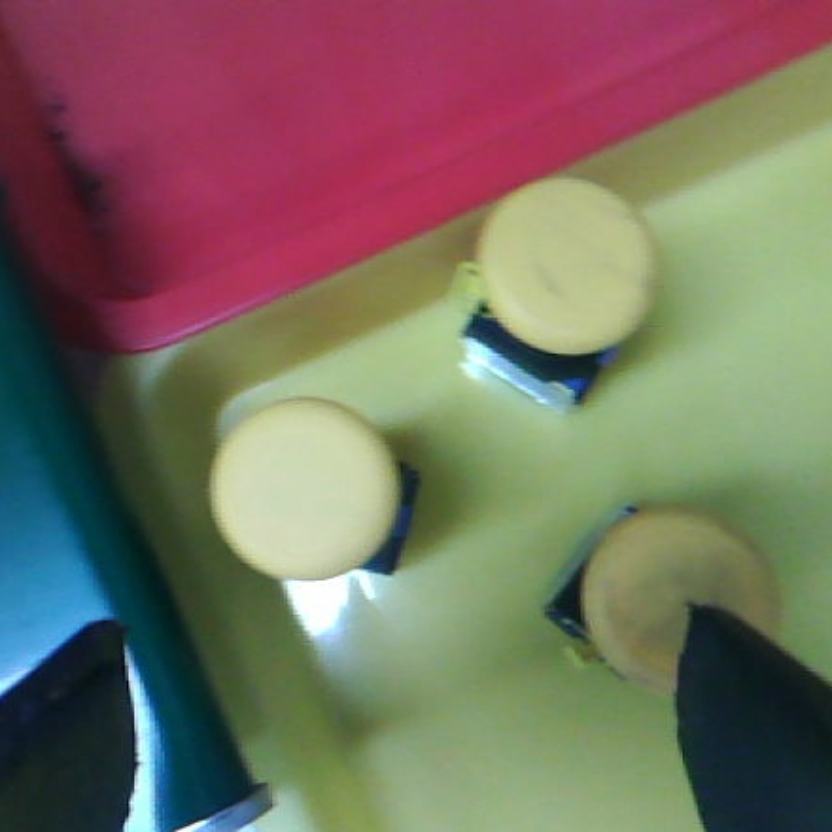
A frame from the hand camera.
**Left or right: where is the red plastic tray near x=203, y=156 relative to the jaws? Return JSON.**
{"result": "left"}

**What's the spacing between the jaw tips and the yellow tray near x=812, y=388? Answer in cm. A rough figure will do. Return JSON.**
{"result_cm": 19}

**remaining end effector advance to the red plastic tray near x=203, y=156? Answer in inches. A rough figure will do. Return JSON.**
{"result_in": 8}

